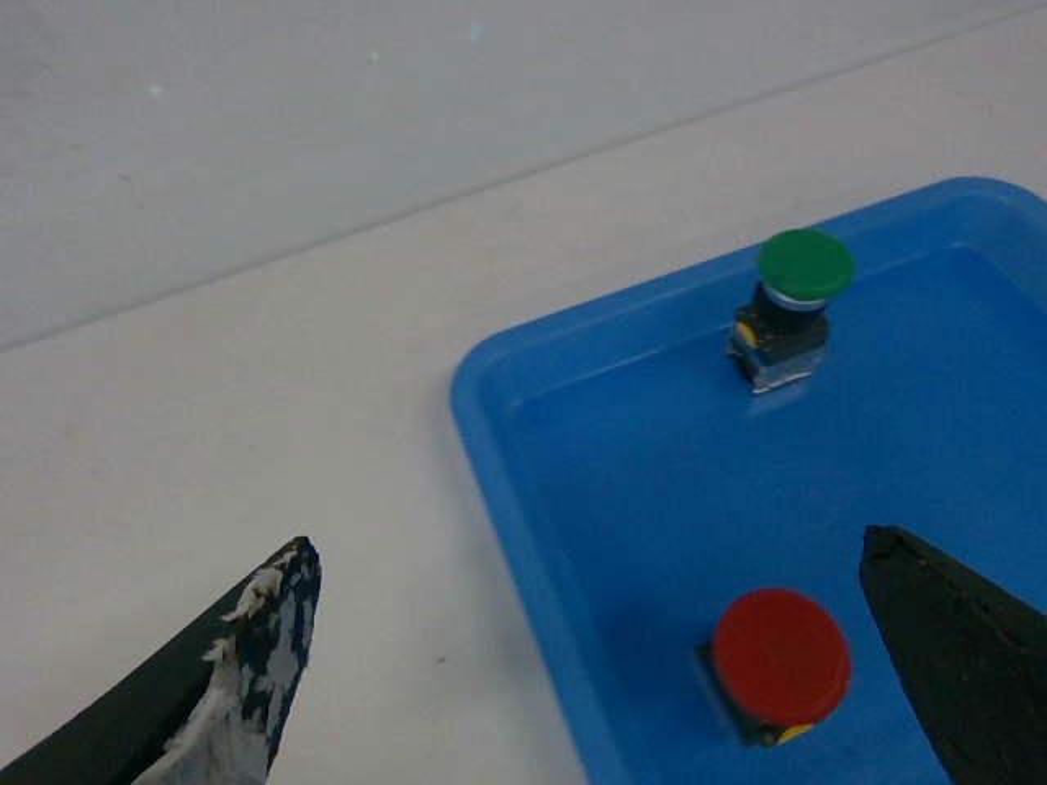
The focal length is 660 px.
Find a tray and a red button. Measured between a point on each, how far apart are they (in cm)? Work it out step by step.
Tray: pixel (656, 491), depth: about 30.1 cm
Red button: pixel (779, 650), depth: about 19.4 cm
Difference across the image: about 3.8 cm
Depth difference = 30.1 - 19.4 = 10.7 cm
Distance = sqrt(difference across the image^2 + depth difference^2) = sqrt(3.8^2 + 10.7^2) = 11.4 cm
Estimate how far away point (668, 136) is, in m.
0.443
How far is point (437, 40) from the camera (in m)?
0.380
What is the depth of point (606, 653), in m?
0.265
